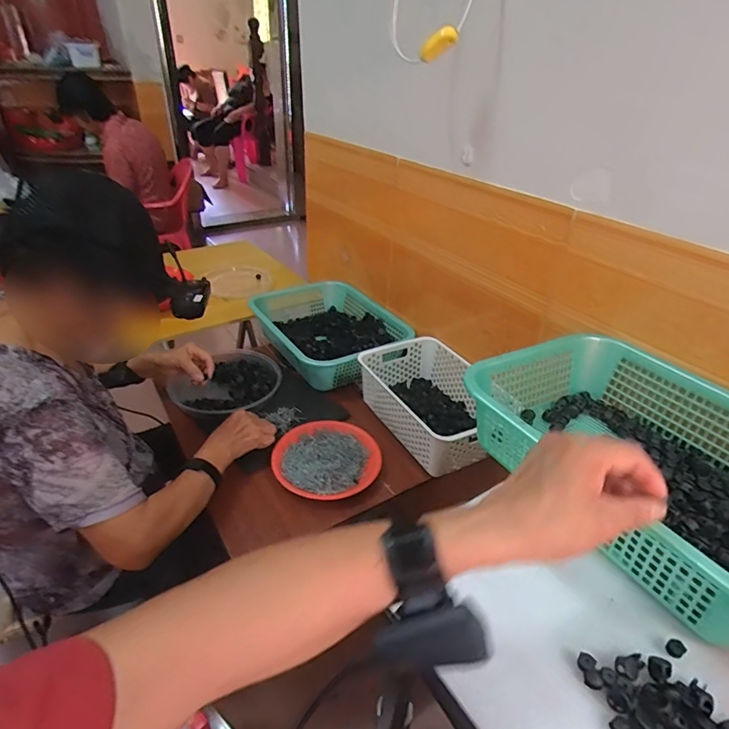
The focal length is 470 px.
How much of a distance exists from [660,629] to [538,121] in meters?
0.693

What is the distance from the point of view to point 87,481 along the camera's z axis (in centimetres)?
59.9

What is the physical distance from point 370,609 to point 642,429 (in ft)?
1.689

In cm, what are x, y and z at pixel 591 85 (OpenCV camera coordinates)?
(31.6, -38.7, 65.1)

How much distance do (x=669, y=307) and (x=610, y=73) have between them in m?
0.322

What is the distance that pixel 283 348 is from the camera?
3.682 ft

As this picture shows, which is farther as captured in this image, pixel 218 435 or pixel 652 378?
pixel 218 435

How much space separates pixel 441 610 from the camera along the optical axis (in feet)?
0.982

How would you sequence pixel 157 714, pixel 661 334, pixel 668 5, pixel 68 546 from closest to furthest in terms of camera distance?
pixel 157 714
pixel 668 5
pixel 661 334
pixel 68 546

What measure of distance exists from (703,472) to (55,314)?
3.023 ft

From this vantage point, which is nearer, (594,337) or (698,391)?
(698,391)

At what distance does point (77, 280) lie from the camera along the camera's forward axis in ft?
2.241

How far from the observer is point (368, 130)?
1.464 metres

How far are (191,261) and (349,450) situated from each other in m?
0.976

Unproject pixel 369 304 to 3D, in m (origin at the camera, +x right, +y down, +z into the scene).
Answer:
(0.014, -0.162, 1.278)

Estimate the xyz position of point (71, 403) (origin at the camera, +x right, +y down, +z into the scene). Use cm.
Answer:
(-38.6, 5.2, 61.7)

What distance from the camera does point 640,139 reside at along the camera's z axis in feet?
2.030

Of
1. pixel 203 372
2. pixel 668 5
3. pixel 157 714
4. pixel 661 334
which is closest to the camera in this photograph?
pixel 157 714

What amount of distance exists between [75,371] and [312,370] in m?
0.452

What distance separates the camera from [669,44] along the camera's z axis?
22.00 inches

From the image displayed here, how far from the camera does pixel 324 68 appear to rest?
4.510ft

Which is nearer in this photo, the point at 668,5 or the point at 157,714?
the point at 157,714

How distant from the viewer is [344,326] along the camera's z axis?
1288 mm
